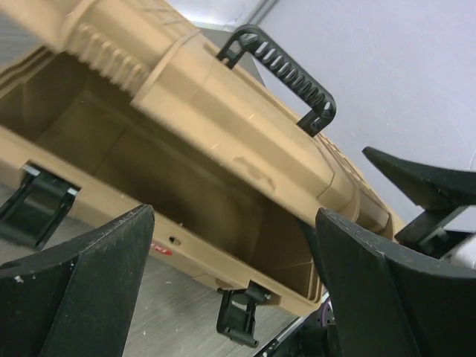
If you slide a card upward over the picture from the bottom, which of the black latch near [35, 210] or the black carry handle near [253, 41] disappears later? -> the black carry handle
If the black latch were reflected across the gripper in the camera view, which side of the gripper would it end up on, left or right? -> right
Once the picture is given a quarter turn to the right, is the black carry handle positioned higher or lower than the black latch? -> lower
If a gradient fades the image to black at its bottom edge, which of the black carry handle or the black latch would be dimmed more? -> the black latch
